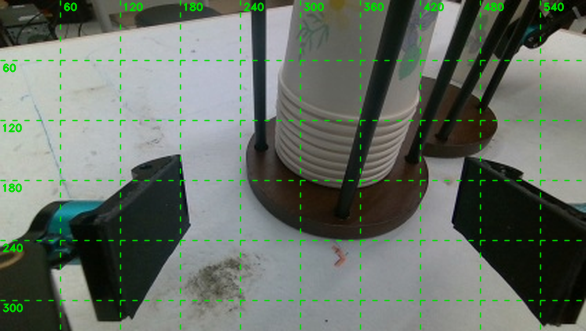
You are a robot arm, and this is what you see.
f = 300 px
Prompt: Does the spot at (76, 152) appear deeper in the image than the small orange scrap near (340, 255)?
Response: yes

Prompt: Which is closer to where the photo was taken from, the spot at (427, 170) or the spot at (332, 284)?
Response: spot at (332, 284)

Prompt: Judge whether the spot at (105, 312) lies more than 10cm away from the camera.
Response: no

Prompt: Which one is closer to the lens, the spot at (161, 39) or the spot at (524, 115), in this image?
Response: spot at (524, 115)

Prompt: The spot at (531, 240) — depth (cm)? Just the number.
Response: 7.0

